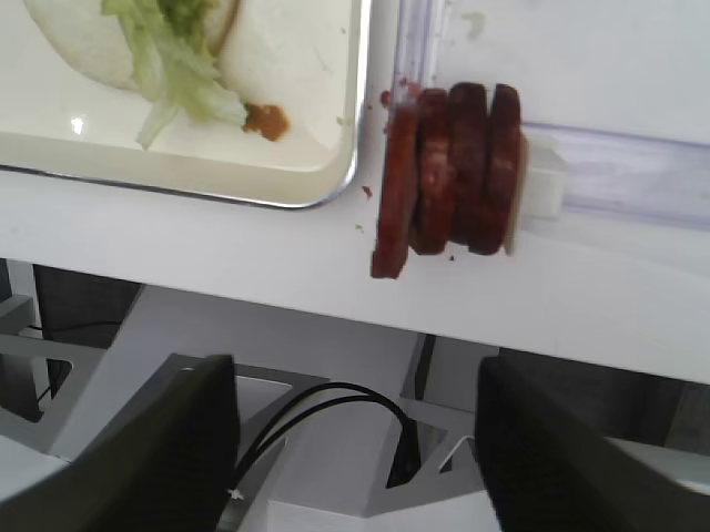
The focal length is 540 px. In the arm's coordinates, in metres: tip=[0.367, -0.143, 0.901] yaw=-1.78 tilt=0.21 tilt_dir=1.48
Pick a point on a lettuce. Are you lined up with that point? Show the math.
Lettuce: at (175, 74)
Going straight down, the gripper lands at: (397, 272)
Error right in the picture ~ -0.091 m
Error up in the picture ~ 0.056 m
Picture right, in the arm's axes = (cos(yaw), sin(yaw)) = (cos(-1.78), sin(-1.78)) = (-0.208, -0.978)
Picture up, in the arm's axes = (-sin(yaw), cos(yaw)) = (0.978, -0.208)
Move = error right * picture right + error up * picture up = -0.091 * (-0.208, -0.978) + 0.056 * (0.978, -0.208) = (0.074, 0.077) m
New position = tip + move = (0.367, -0.143) + (0.074, 0.077) = (0.441, -0.066) m
Distance to move = sqrt(0.074**2 + 0.077**2) = 0.107 m
Lined up (within 0.02 m)? 0.107 >= 0.02, so no
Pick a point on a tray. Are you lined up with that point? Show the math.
Tray: at (294, 55)
Going straight down, the gripper lands at: (397, 272)
Error right in the picture ~ -0.054 m
Error up in the picture ~ 0.062 m
Picture right, in the arm's axes = (cos(yaw), sin(yaw)) = (cos(-1.78), sin(-1.78)) = (-0.208, -0.978)
Picture up, in the arm's axes = (-sin(yaw), cos(yaw)) = (0.978, -0.208)
Move = error right * picture right + error up * picture up = -0.054 * (-0.208, -0.978) + 0.062 * (0.978, -0.208) = (0.072, 0.040) m
New position = tip + move = (0.367, -0.143) + (0.072, 0.040) = (0.439, -0.103) m
Distance to move = sqrt(0.072**2 + 0.040**2) = 0.082 m
Lined up (within 0.02 m)? 0.082 >= 0.02, so no
